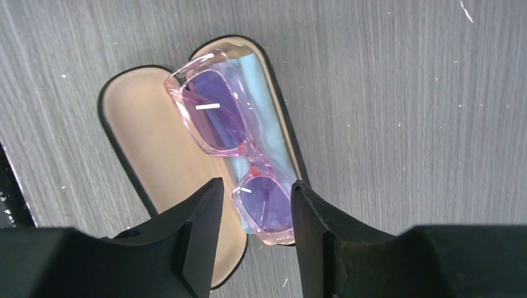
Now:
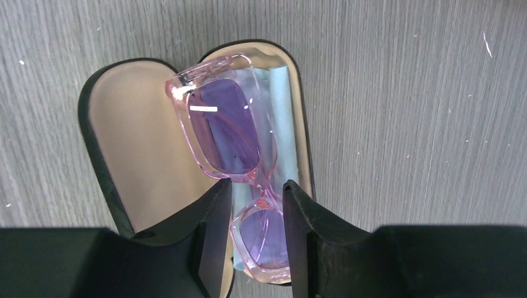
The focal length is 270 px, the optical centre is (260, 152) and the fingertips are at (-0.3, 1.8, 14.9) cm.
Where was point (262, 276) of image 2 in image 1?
[270, 240]
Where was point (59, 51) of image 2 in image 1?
[89, 64]
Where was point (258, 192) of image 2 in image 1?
[250, 163]
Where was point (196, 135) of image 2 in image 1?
[193, 121]
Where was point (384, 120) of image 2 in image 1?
[370, 93]
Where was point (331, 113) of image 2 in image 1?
[317, 91]
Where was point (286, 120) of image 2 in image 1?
[264, 100]
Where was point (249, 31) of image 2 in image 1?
[235, 29]
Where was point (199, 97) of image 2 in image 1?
[194, 90]
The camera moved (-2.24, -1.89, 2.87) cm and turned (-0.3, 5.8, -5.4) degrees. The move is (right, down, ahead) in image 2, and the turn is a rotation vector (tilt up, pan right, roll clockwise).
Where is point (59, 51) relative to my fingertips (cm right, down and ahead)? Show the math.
Match in image 1: (89, 64)
Lens distortion: small
Without the rotation = (89, 64) rotated by (0.3, -5.8, 5.4) degrees = (58, 38)
Parallax in y = 38 − 51 = -13 px
Pixels from centre = 38 − 152 = -114 px
Depth = (focal length × move down − pixels from centre × move ahead) ÷ parallax = (270 × (-1.89) − (-114) × 2.87) ÷ (-13) = (-510.3 − (-327.18)) ÷ (-13) = -183.12 ÷ (-13) = 14.1 cm
Right of the camera = (x − centre x) × depth ÷ focal length = (59 − 260) × 14.1 ÷ 270 = -10.5 cm
Down from the camera = (y − centre y) × depth ÷ focal length = (51 − 152) × 14.1 ÷ 270 = -5.3 cm
Offset = (right, down, depth) − fingertips = (-10.5, -5.3, 14.1) − (-0.3, 1.8, 14.9) = (-10.2, -7.1, -0.8) cm
Is that point where the fingertips would close? no
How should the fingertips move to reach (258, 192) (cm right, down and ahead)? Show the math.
Match in image 1: (250, 163)
Lens distortion: small
Without the rotation = (250, 163) rotated by (0.3, -5.8, 5.4) degrees = (222, 159)
Parallax in x = 222 − 258 = -36 px
Pixels from centre = 222 − 260 = -38 px
Depth = (focal length × move right − pixels from centre × move ahead) ÷ parallax = (270 × (-2.24) − (-38) × 2.87) ÷ (-36) = (-604.8 − (-109.06)) ÷ (-36) = -495.74 ÷ (-36) = 13.8 cm
Right of the camera = (x − centre x) × depth ÷ focal length = (258 − 260) × 13.8 ÷ 270 = -0.1 cm
Down from the camera = (y − centre y) × depth ÷ focal length = (192 − 152) × 13.8 ÷ 270 = 2.0 cm
Offset = (right, down, depth) − fingertips = (-0.1, 2.0, 13.8) − (-0.3, 1.8, 14.9) = (0.2, 0.2, -1.1) cm
Is that point where the fingertips would close? yes
